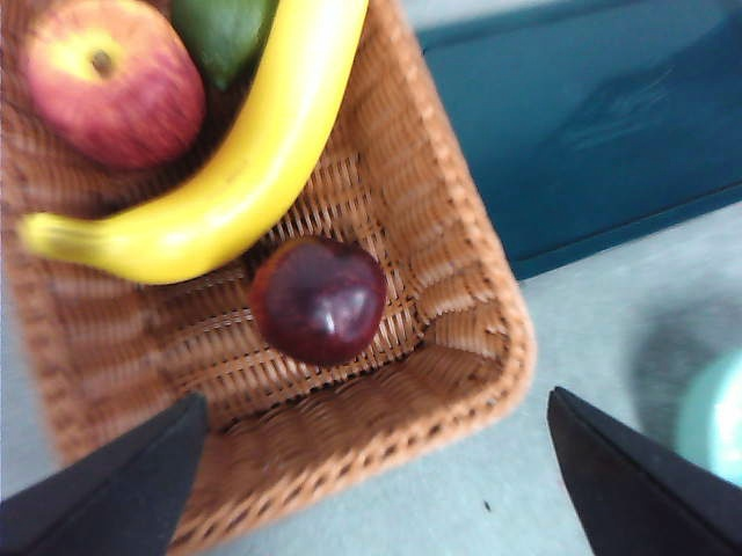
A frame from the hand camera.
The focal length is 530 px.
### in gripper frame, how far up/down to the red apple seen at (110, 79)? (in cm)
The up/down offset of the red apple seen at (110, 79) from the tool axis, in the end effector's frame, is 7.2 centimeters up.

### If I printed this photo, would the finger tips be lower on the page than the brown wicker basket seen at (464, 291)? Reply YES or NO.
YES.

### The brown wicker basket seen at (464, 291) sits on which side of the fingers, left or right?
That's right.

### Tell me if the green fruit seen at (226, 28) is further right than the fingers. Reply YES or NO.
NO.

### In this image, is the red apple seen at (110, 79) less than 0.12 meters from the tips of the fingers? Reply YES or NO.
NO.

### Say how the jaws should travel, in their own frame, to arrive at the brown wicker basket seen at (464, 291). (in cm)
Shift 3.9 centimeters right, 2.2 centimeters down and 12.7 centimeters forward.

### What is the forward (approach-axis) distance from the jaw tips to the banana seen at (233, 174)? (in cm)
Still 13.2 centimeters.

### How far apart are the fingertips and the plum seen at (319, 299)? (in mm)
Approximately 95 millimeters.

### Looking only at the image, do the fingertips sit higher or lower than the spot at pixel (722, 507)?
In the image, the fingertips appear higher than the spot at pixel (722, 507).

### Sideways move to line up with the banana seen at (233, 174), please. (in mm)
Best guess: 66 millimeters left.

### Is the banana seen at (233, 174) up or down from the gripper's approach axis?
For pointing at the banana seen at (233, 174), the required vertical shift in the gripper frame is up.

